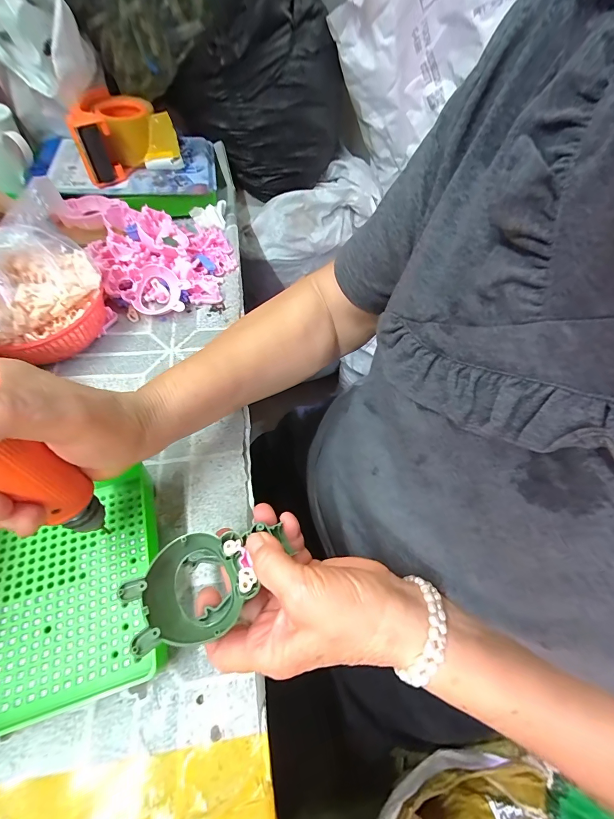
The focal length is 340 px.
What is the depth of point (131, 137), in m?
0.44
